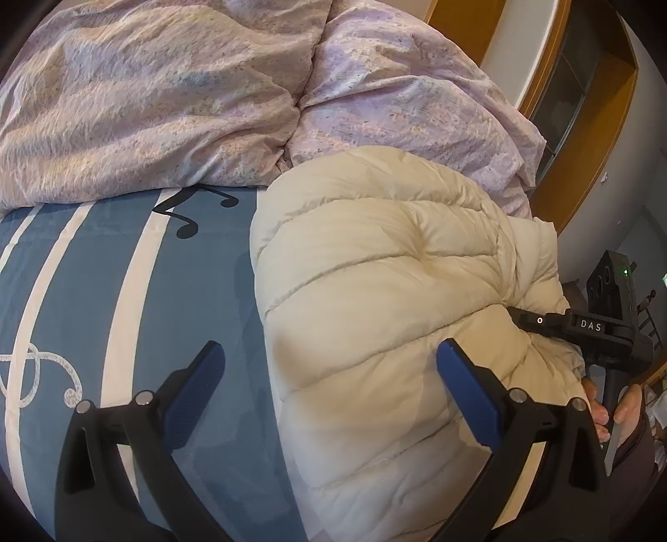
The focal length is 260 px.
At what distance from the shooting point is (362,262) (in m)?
0.132

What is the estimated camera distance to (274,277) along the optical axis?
14.3cm

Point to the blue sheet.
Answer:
[84,291]

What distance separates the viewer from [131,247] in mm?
201

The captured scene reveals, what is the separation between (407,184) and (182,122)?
0.884 feet

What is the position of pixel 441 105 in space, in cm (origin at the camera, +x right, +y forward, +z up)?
(15.5, 28.2, 23.7)

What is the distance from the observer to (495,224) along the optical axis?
202mm

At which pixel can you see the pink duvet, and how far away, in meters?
[146, 104], 0.194 meters

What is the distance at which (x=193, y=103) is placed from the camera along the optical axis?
228 millimetres

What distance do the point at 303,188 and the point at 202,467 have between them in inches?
7.66

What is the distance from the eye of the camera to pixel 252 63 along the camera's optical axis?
0.707ft

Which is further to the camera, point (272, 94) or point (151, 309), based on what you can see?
point (272, 94)

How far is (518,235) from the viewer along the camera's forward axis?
0.678 feet

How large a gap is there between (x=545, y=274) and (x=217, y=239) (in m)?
0.344

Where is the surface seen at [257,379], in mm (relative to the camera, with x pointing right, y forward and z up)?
(-53, 165, -76)

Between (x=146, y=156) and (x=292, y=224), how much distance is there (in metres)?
0.235

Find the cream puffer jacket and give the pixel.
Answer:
[375, 270]

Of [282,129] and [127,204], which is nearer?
[127,204]

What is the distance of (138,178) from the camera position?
0.768 feet
